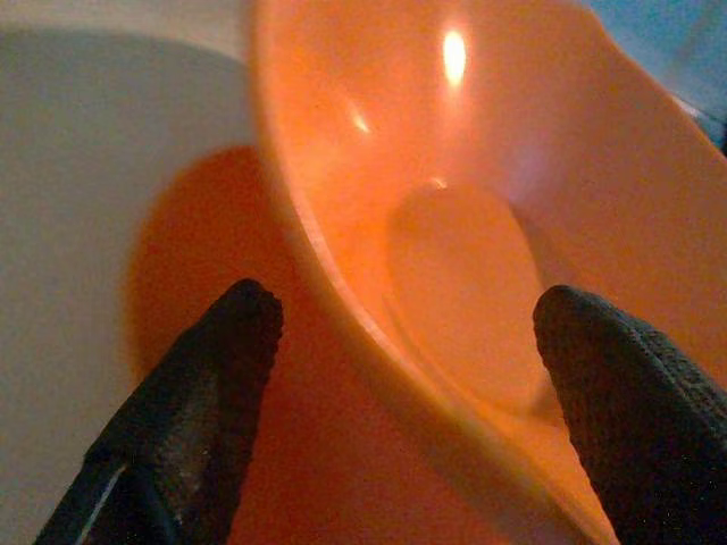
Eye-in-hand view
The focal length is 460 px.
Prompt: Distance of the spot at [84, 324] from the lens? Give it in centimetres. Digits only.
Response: 11.4

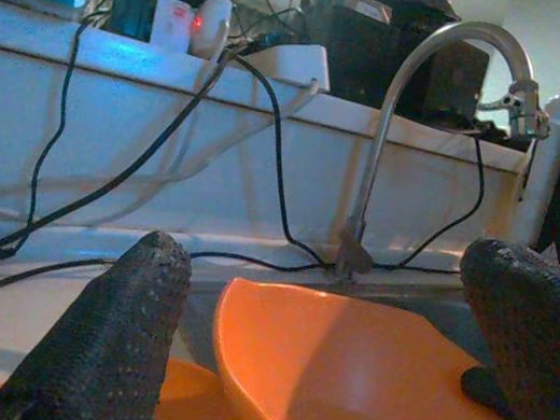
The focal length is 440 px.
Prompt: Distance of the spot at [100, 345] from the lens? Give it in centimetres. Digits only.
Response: 6.2

